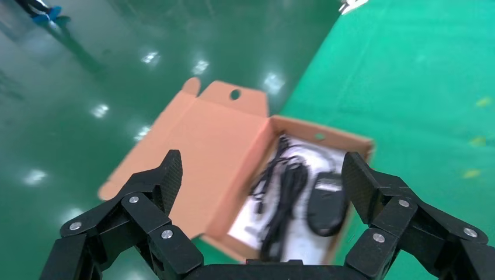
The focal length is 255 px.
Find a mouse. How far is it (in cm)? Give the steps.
Location: (327, 204)
Edge pixels: (318, 234), (338, 174)
Size in the image = sqrt((338 - 318)**2 + (234 - 174)**2) = 63 px
Actual size ~ 9.2 cm
Depth = focal length * actual size / size in the image = 255 * 9.2 / 63 = 37.2 cm
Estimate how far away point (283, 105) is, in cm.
50.5
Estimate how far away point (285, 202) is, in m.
0.385
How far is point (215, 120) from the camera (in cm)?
48.4
